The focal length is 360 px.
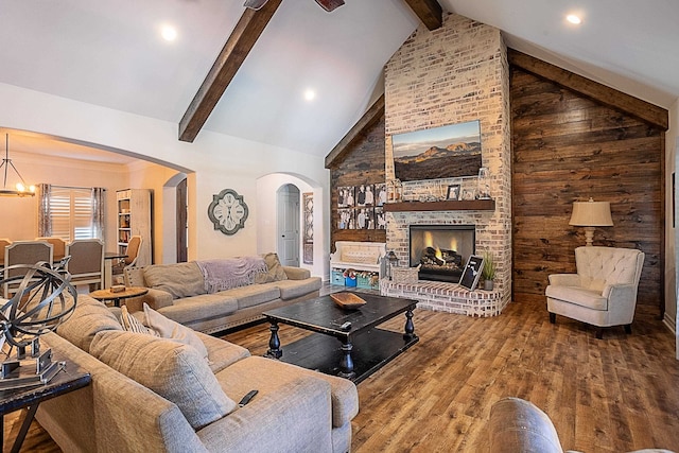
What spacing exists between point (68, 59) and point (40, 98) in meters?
0.54

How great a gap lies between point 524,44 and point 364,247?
167 inches

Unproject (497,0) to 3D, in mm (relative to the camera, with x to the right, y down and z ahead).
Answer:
(1849, -2653, 4168)

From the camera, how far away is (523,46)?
5164 mm

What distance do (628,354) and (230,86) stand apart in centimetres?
558

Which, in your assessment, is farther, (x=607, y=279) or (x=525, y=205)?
(x=525, y=205)

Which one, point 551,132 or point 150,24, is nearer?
point 150,24

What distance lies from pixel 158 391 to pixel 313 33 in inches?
190

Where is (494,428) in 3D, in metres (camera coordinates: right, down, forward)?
(0.44, 0.57, 1.01)

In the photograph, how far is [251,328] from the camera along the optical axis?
4.33 meters

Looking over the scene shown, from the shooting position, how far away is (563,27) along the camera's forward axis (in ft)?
12.6

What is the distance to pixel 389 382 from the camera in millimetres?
2875

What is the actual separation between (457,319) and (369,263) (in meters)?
2.43

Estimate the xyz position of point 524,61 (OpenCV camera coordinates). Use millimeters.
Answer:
(2839, -2538, 5445)

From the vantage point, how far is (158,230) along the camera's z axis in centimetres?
718

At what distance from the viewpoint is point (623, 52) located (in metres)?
3.67

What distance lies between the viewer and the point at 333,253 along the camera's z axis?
305 inches

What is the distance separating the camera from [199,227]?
531cm

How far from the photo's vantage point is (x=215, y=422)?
1.38 m

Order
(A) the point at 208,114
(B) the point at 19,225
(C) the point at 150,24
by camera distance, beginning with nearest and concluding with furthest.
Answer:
(C) the point at 150,24, (A) the point at 208,114, (B) the point at 19,225

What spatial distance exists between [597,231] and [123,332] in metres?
5.91

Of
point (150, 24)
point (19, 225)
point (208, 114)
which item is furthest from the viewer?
point (19, 225)

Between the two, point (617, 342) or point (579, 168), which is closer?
point (617, 342)
